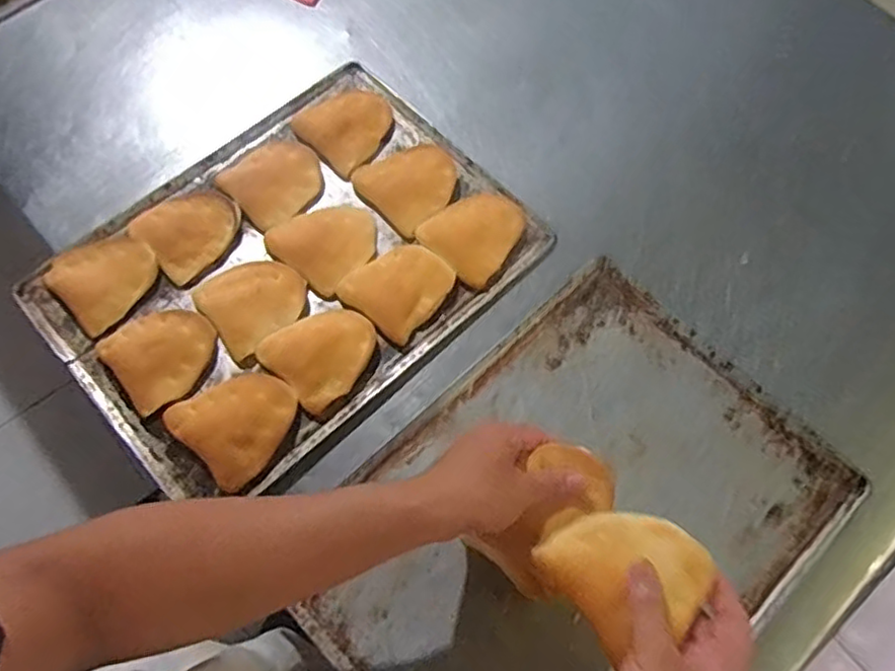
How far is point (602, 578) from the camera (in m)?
0.427
